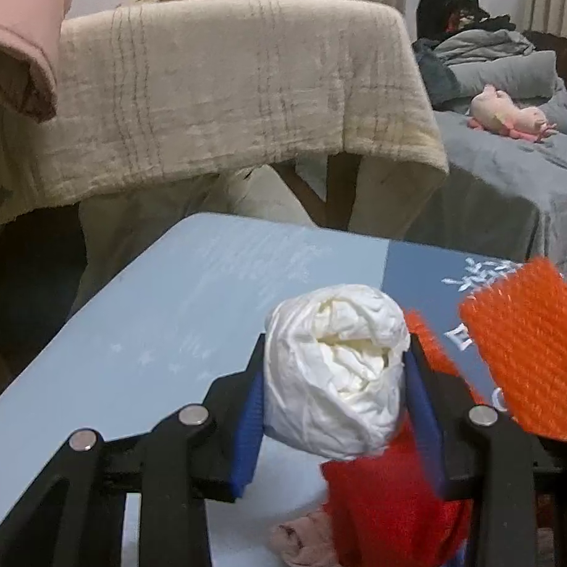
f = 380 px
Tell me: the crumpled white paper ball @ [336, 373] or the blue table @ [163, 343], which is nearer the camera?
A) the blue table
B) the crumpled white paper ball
B)
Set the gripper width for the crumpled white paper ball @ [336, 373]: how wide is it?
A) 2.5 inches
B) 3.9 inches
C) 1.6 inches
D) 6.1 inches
C)
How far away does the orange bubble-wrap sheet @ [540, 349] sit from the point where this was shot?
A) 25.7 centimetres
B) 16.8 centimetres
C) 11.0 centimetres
B)
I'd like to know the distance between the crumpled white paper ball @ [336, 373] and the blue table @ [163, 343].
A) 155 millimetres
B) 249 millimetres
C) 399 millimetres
B)
